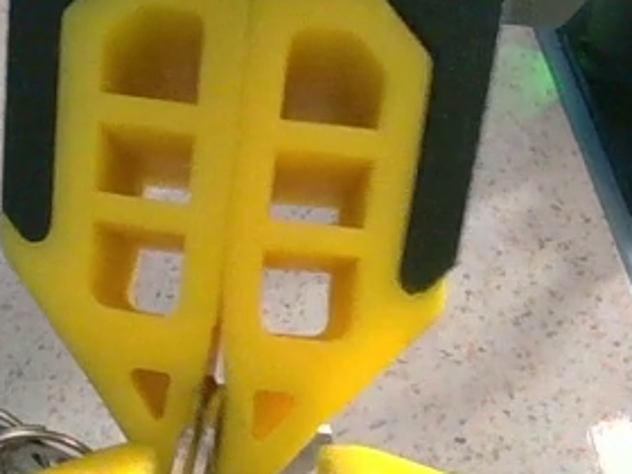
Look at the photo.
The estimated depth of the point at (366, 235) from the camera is 4 inches.
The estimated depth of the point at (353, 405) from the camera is 13 inches.
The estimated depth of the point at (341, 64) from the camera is 4 inches.
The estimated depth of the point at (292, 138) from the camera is 4 inches.
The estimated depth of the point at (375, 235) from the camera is 4 inches.
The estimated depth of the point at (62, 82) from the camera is 4 inches.
